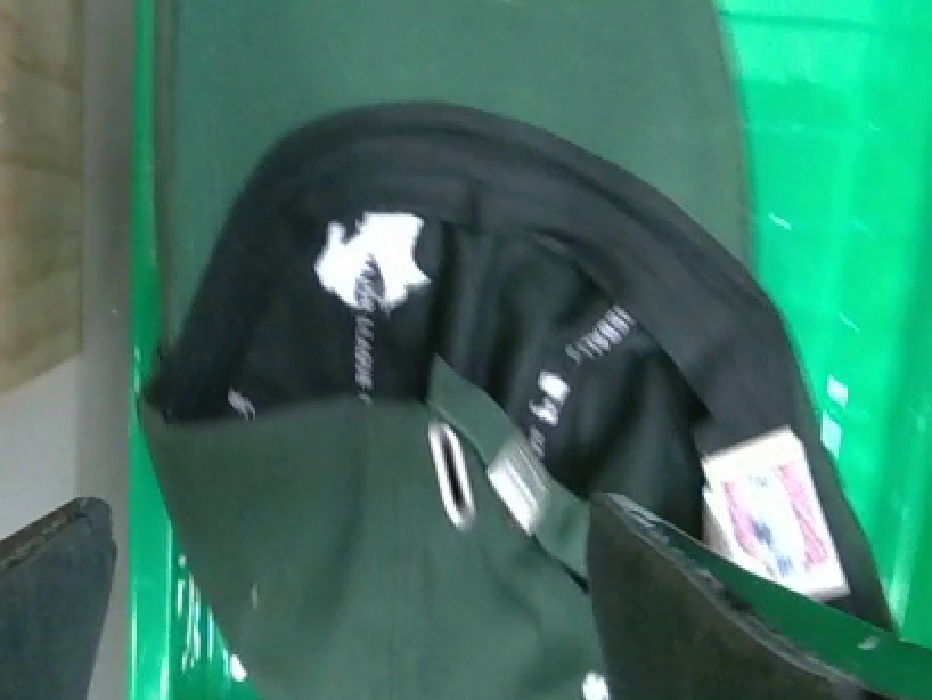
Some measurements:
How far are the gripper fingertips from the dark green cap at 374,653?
0.056 m
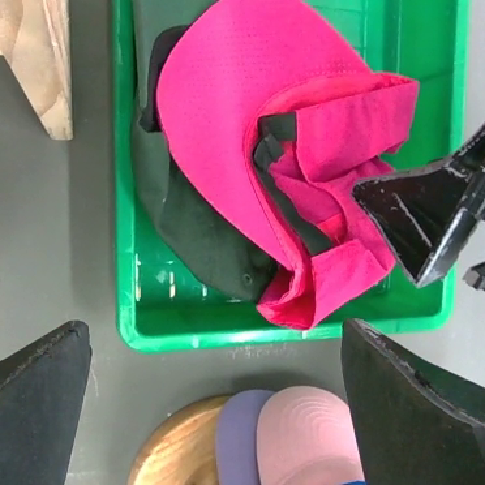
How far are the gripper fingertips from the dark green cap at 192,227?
0.159 m
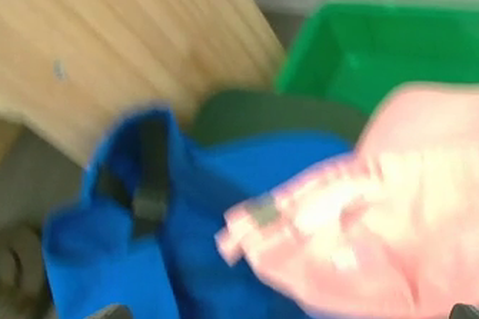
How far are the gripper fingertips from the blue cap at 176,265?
0.248 m
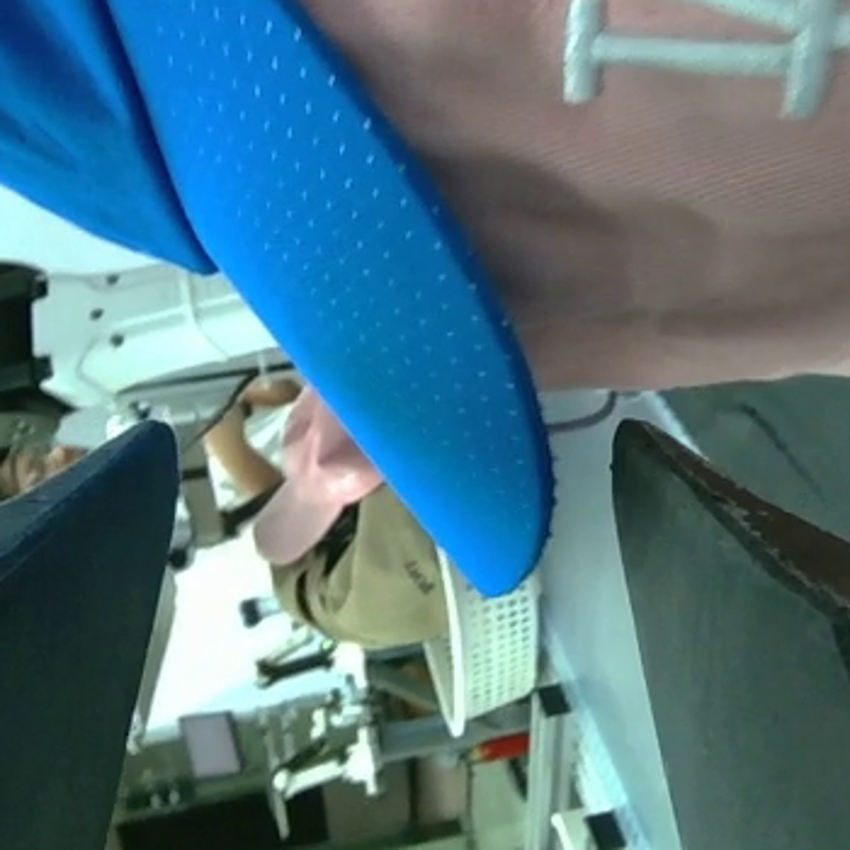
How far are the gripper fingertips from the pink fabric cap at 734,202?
0.063 m
